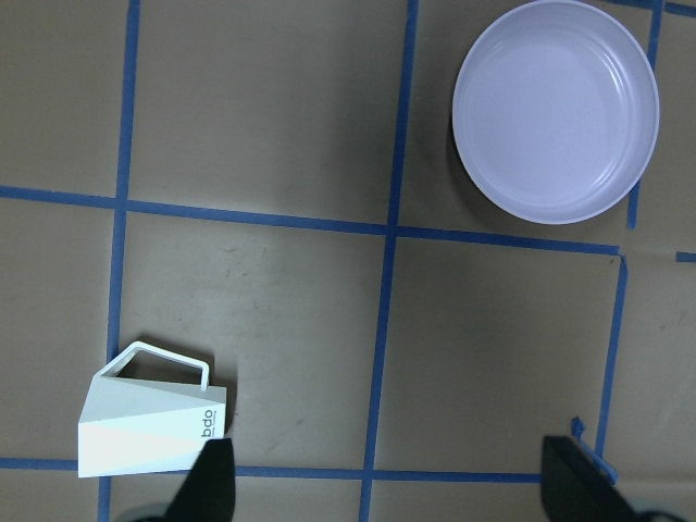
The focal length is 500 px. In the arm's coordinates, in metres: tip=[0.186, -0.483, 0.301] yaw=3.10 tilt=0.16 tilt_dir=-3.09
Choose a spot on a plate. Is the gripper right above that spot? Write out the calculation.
Plate: pixel (557, 102)
Spot straight below the gripper: (312, 295)
Error right in the image: about 0.236 m
Error up in the image: about 0.179 m
Image right, in the arm's axes = (cos(yaw), sin(yaw)) = (cos(3.10), sin(3.10)) = (-0.999, 0.042)
Image up, in the arm's axes = (-sin(yaw), cos(yaw)) = (-0.042, -0.999)
Move = error right * image right + error up * image up = 0.236 * (-0.999, 0.042) + 0.179 * (-0.042, -0.999) = (-0.243, -0.169) m
Target = tip + move = (0.186, -0.483) + (-0.243, -0.169) = (-0.057, -0.652) m
Distance to move = sqrt((-0.243)^2 + (-0.169)^2) = 0.296 m
Lined up (within 0.02 m)? 0.296 >= 0.02, so no
